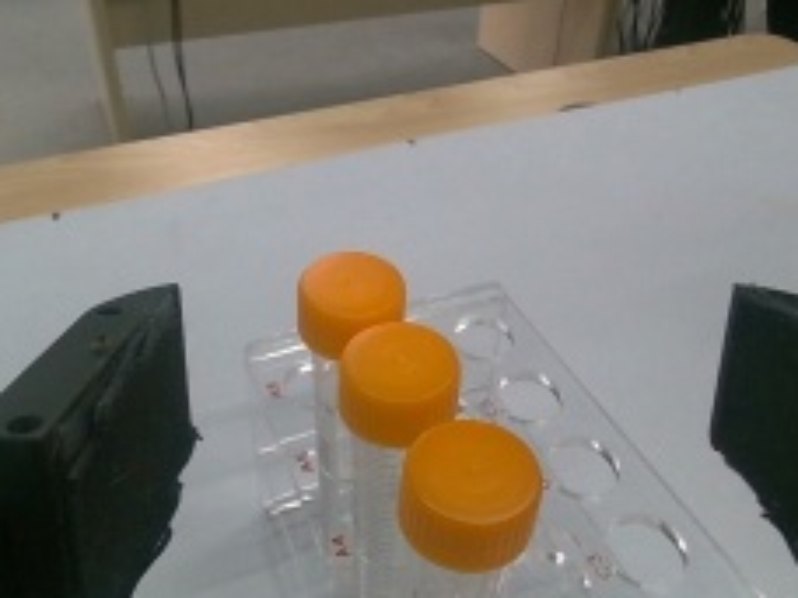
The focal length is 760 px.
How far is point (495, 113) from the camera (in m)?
0.521
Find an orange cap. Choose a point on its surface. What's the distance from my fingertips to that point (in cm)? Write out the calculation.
Where the fingertips would meet: at (441, 335), depth ≈ 11.2 cm
Orange cap: at (470, 480), depth ≈ 11.0 cm
Ahead = object depth - fingertip depth = 11.0 - 11.2 = -0.2 cm
Right of the fingertips ≈ 0.4 cm
Down from the fingertips ≈ 2.1 cm
Total distance = √(ahead² + right² + down²) = √((-0.2)² + 0.4² + 2.1²) = 2.1 cm
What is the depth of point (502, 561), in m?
0.109
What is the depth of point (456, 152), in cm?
43.6
